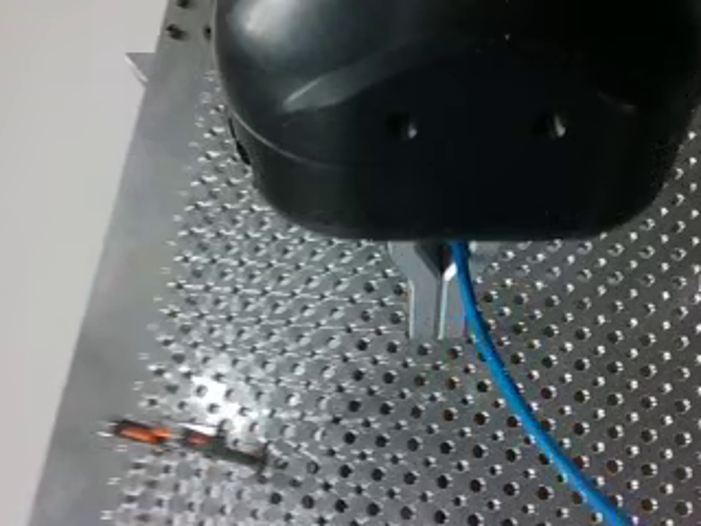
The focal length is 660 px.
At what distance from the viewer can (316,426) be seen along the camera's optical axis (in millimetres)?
417

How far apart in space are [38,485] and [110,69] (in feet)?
1.049

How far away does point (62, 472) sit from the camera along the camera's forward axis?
1.395 feet

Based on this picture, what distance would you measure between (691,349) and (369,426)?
0.207 m

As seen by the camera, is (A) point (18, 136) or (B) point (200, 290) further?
(A) point (18, 136)

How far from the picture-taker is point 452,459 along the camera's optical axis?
1.313 ft

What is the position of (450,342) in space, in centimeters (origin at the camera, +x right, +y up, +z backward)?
(6.4, -5.2, -42.6)

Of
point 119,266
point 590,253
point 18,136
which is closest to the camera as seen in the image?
point 590,253

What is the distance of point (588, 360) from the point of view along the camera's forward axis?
1.351 feet

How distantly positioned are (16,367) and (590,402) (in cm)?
37.6

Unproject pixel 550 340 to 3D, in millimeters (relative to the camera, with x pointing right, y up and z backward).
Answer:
(128, -50, -419)

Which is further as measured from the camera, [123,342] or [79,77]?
[79,77]

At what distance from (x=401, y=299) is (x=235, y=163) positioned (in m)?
0.161

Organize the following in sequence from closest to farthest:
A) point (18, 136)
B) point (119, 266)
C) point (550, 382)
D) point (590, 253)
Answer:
1. point (550, 382)
2. point (590, 253)
3. point (119, 266)
4. point (18, 136)

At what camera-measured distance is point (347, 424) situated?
41.5 cm

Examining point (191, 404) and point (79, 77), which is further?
point (79, 77)

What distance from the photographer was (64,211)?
0.503 meters

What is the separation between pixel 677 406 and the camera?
1.308 ft

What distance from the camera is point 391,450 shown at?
0.406 meters

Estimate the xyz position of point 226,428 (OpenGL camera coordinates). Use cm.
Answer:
(-7.8, -10.4, -42.3)

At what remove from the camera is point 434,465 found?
401 millimetres

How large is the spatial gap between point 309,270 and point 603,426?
212 millimetres

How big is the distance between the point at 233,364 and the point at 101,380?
0.284ft
